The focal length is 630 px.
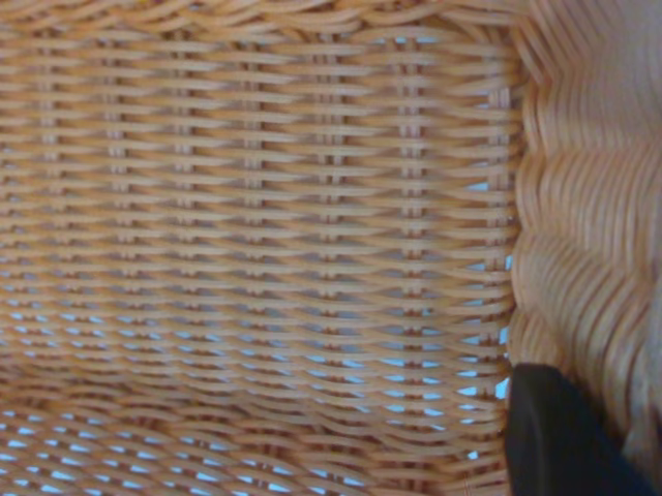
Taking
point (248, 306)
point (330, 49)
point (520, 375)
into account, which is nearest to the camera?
point (520, 375)

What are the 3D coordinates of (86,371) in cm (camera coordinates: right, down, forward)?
(-8.3, 4.1, 22.1)

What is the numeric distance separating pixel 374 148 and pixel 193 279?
71 millimetres

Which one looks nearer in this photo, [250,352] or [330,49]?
[330,49]

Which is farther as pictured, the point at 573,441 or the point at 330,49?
the point at 330,49

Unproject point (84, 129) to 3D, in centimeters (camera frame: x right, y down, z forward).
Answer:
(-7.5, -3.8, 19.7)

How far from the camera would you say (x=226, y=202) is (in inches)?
7.44

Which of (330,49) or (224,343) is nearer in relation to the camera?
(330,49)

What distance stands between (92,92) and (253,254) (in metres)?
0.071

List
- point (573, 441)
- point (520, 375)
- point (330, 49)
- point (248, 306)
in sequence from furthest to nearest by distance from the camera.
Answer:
point (248, 306) → point (330, 49) → point (520, 375) → point (573, 441)

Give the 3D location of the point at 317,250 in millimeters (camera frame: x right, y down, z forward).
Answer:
(-2, -1, 184)

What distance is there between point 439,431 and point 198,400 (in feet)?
0.257

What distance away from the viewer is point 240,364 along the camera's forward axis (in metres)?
0.202

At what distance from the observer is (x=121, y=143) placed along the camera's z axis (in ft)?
0.634

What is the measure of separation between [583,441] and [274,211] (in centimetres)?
11.3

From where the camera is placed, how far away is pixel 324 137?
17.5cm

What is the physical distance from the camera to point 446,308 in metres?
0.181

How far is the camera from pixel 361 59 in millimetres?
170

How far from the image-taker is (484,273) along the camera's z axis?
175 millimetres

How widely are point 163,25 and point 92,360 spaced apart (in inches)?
4.52

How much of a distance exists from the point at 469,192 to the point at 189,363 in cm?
10.5

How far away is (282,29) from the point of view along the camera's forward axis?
0.175 m

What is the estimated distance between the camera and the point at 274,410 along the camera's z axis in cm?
20.0
